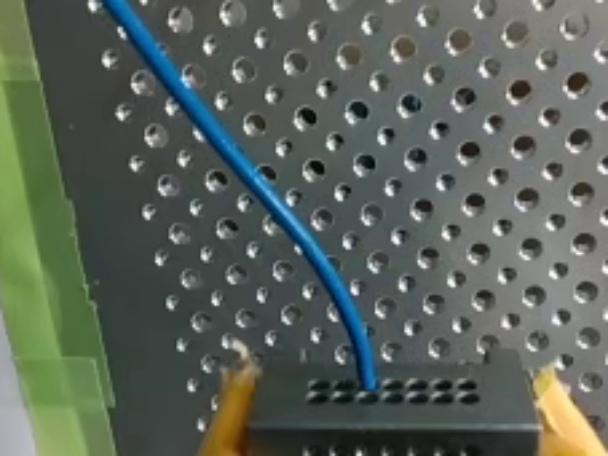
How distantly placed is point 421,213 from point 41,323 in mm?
175

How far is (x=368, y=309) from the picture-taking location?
1.083 feet

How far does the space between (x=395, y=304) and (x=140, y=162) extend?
118 millimetres

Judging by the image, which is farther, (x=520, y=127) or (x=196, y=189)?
(x=196, y=189)

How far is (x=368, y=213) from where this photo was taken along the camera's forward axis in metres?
0.321

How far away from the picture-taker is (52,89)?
12.91 inches

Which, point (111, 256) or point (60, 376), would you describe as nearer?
point (111, 256)

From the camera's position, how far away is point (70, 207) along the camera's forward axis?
34.3 cm

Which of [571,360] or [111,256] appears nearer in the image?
[571,360]

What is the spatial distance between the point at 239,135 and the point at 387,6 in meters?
0.074

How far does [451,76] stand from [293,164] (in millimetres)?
69

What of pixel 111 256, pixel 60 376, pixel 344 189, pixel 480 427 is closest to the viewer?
pixel 480 427

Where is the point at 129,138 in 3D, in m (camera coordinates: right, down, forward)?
(-0.068, -0.035, 0.327)

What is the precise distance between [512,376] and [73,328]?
0.915 ft

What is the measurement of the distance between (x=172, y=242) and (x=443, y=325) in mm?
116

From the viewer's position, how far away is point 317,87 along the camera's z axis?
30.6cm

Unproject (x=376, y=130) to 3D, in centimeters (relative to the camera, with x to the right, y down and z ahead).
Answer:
(2.7, -3.7, 30.6)

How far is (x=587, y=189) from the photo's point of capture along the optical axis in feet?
0.987

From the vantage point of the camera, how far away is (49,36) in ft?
1.052

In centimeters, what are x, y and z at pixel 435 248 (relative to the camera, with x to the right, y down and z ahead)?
(5.2, 0.8, 31.6)

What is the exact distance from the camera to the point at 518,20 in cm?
28.3

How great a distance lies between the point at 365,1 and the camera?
0.959 feet

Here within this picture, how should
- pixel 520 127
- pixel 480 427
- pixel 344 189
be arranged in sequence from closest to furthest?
pixel 480 427
pixel 520 127
pixel 344 189
